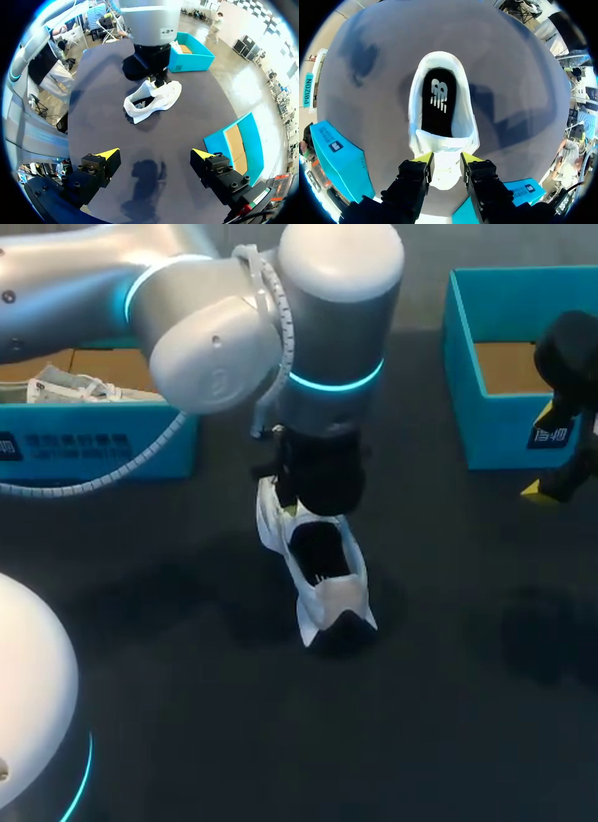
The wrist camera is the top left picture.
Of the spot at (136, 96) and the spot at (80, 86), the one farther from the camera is the spot at (80, 86).
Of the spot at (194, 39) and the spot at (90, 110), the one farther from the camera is the spot at (194, 39).
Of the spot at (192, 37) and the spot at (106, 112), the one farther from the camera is the spot at (192, 37).
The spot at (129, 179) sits 32.0 cm from the camera.
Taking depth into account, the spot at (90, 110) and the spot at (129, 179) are 36.4 cm apart.
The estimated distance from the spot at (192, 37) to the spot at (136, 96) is 70.0 cm.
